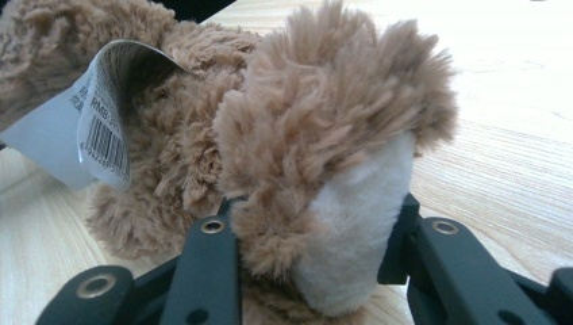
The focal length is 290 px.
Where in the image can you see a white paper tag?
(87, 122)

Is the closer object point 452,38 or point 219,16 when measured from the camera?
point 452,38

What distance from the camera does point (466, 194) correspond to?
15.8 cm

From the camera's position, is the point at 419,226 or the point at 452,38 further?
the point at 452,38

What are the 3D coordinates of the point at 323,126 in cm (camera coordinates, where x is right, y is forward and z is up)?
(0.9, 6.7, 0.8)

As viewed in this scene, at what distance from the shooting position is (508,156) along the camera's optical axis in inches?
6.56

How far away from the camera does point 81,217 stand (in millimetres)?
257

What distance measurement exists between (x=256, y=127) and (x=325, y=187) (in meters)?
0.022

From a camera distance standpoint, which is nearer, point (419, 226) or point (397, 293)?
point (419, 226)

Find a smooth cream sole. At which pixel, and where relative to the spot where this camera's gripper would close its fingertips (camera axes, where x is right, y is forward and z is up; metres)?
(358,224), offset (0.009, -0.042, -0.008)

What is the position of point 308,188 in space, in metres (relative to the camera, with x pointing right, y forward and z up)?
(0.005, 0.069, -0.006)

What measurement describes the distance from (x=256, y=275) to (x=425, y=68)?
0.065m

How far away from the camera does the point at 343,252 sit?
7.3cm

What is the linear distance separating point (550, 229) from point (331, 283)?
12.3 centimetres

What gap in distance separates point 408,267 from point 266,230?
3.9 cm

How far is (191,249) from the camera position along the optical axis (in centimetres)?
6.5

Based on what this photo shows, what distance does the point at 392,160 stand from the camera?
0.069m

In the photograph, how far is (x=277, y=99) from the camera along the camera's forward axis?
6.9 cm

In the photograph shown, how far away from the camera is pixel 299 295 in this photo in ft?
0.260
